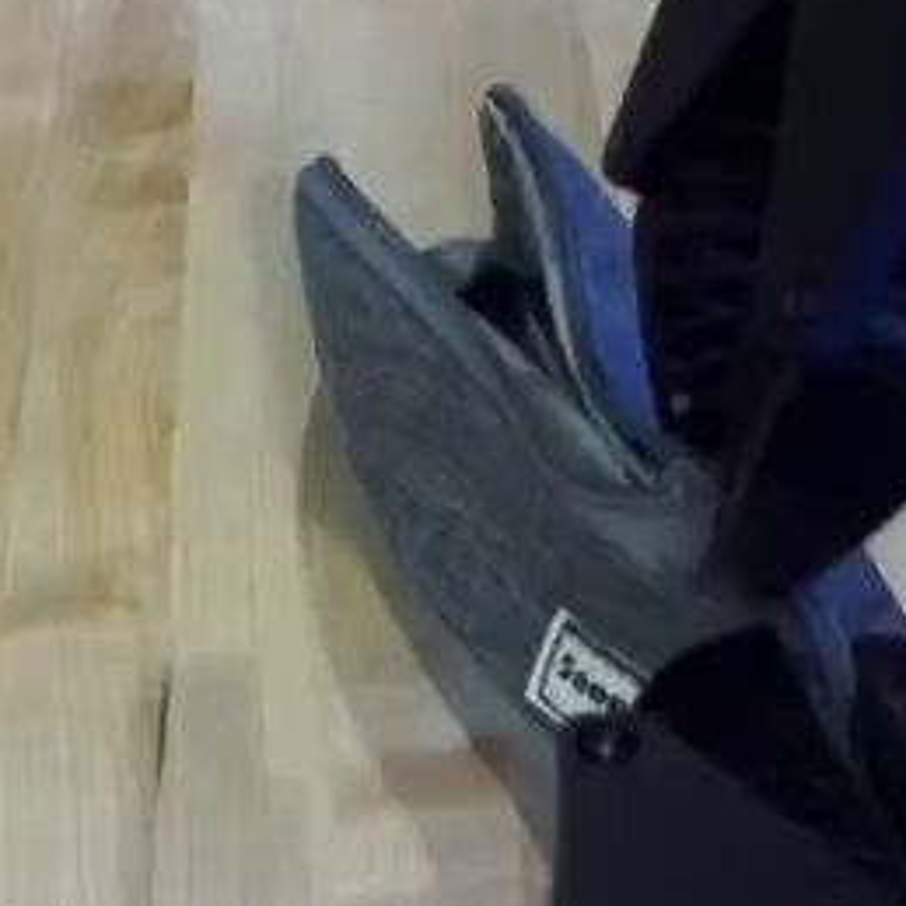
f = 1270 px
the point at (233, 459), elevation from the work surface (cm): 0
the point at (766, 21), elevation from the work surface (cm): 20
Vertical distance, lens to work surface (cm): 31
